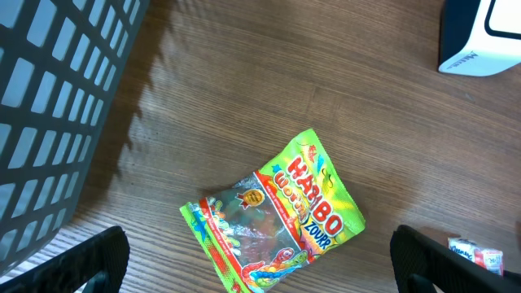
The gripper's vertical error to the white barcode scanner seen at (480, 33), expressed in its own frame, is 2 in up.
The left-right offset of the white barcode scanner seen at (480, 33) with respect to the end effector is 10 in right.
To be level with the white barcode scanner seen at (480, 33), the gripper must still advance 10 in.
